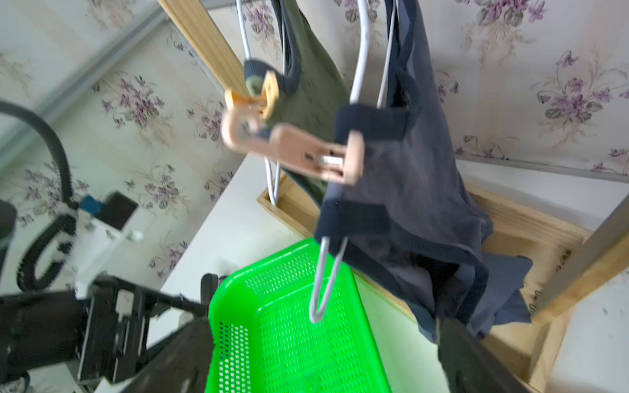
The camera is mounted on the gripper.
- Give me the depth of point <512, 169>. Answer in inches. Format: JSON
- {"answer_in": 20.8}
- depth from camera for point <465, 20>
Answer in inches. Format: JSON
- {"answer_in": 16.0}
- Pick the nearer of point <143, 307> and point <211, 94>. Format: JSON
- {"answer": "point <143, 307>"}
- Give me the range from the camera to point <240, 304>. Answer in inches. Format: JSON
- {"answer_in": 21.0}
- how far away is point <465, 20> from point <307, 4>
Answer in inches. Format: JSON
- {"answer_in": 10.9}
